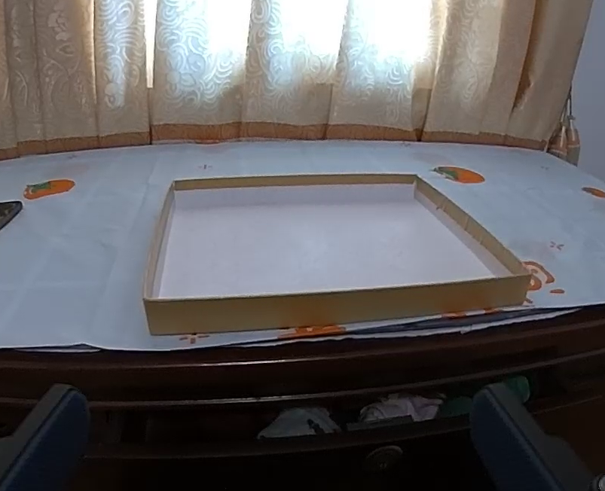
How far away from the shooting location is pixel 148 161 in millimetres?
660

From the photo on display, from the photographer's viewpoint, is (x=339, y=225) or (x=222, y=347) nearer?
(x=222, y=347)

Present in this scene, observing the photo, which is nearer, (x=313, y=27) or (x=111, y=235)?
(x=111, y=235)

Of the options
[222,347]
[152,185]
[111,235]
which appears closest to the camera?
[222,347]

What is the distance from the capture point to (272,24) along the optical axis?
67.0 centimetres

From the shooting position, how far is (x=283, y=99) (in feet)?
2.45

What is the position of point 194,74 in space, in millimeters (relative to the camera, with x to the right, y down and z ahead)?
(-170, -277, 692)

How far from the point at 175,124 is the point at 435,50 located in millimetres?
469

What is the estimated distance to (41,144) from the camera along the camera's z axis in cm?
69.7

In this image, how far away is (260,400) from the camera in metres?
0.29

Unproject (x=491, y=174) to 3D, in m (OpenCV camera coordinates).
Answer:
(0.292, -0.110, 0.664)

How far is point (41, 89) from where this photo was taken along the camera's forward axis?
64.7 cm

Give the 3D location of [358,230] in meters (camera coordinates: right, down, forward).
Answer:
(0.055, -0.015, 0.455)

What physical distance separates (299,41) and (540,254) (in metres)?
0.50

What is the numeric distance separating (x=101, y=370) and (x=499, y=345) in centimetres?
27.7

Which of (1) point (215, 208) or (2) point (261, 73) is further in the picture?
(2) point (261, 73)

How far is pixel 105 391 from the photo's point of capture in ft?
0.91

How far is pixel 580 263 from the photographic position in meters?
0.41

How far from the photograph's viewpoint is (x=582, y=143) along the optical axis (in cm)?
90.3

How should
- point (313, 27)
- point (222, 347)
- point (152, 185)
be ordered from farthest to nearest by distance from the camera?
point (313, 27) > point (152, 185) > point (222, 347)

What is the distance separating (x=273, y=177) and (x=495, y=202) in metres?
0.28

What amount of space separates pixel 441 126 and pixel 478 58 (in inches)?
5.80

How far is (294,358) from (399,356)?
0.07m
